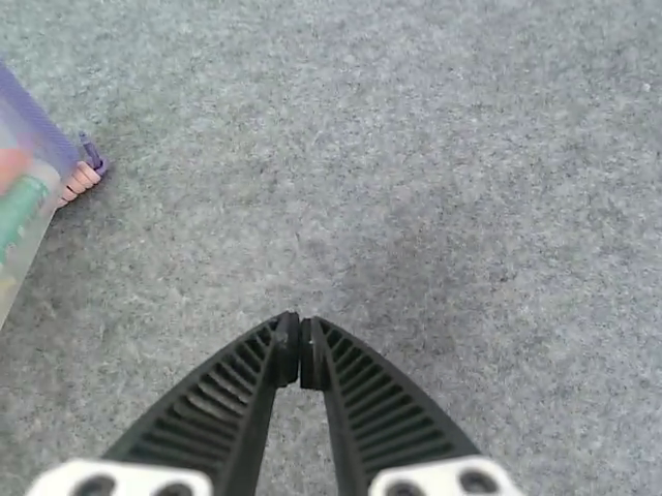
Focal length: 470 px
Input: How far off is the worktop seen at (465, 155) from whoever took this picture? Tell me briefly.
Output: Around 26.5 cm.
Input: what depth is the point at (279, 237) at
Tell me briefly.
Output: The point at (279, 237) sits about 25.4 cm away.
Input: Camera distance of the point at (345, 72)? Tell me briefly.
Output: Roughly 29.6 cm from the viewpoint.
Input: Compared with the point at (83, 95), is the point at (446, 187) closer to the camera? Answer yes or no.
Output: yes
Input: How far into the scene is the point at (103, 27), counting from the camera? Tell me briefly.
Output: 33.0 cm or so.
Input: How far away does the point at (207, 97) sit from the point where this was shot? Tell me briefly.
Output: Roughly 29.7 cm.
